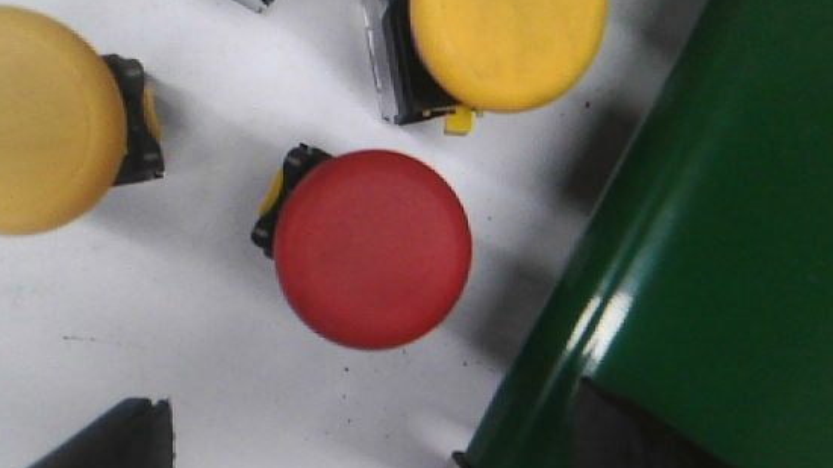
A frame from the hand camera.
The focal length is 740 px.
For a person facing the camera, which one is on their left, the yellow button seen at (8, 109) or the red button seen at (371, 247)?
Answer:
The red button.
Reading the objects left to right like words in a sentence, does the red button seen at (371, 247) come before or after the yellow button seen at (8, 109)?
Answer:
After.
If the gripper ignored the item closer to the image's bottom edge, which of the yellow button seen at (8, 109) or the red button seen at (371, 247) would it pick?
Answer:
The yellow button.
